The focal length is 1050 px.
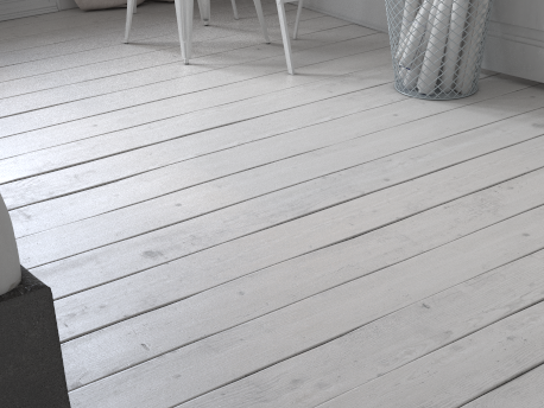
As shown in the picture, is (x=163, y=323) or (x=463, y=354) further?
(x=163, y=323)

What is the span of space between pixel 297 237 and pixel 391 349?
0.57 m

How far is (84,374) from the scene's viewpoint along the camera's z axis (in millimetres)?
2090

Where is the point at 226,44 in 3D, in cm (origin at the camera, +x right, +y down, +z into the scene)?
(-17, -62, 421)

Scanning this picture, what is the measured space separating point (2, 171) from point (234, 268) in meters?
0.92

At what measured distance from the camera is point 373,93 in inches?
142

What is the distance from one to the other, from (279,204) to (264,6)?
2149 mm

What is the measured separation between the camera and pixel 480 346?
6.89 ft

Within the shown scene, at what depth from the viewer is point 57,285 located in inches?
95.8

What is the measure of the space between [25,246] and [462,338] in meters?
1.12

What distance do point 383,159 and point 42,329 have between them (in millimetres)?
1507

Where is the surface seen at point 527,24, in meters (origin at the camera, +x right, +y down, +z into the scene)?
(0.87, -0.61, 3.56)

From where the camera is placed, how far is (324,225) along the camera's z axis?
105 inches

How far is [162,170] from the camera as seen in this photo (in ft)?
9.97

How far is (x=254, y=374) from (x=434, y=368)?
352 mm

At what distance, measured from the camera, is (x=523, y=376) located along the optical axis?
1998 mm

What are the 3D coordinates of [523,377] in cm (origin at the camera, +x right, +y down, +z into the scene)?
(49, 34, 199)

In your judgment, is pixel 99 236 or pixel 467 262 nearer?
pixel 467 262

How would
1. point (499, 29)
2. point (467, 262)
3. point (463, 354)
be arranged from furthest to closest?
1. point (499, 29)
2. point (467, 262)
3. point (463, 354)

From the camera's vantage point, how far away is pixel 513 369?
202 centimetres

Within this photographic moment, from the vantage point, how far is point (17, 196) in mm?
2907

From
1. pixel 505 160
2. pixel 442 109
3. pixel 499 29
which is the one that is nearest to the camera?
pixel 505 160

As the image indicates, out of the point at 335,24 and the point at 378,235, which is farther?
the point at 335,24
